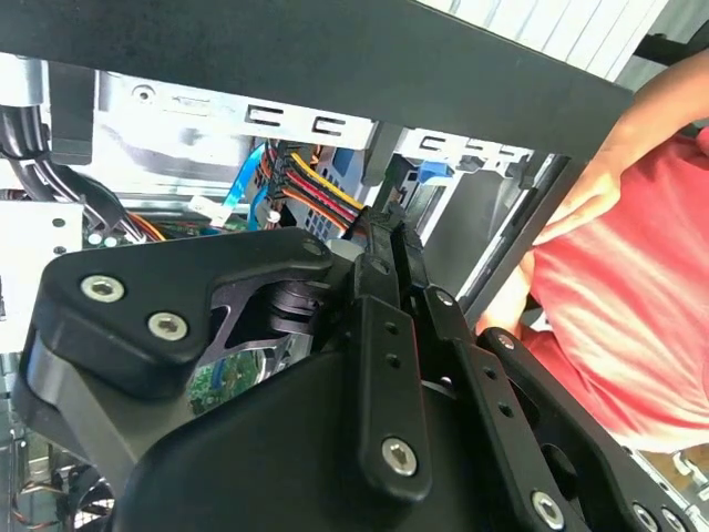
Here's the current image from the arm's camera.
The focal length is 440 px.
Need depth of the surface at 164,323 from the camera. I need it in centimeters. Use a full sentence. The surface at 164,323 has a depth from the camera of 7 centimeters.
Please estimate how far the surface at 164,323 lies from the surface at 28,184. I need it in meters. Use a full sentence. distance from the surface at 164,323 to the surface at 28,184 is roughly 0.11 meters
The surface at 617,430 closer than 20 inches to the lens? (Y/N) N
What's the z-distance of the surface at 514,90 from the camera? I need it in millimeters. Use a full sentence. The z-distance from the camera to the surface at 514,90 is 165 millimeters.
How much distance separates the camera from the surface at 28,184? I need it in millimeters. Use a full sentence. The camera sees the surface at 28,184 at a depth of 144 millimeters.
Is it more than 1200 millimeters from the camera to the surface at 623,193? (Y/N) N
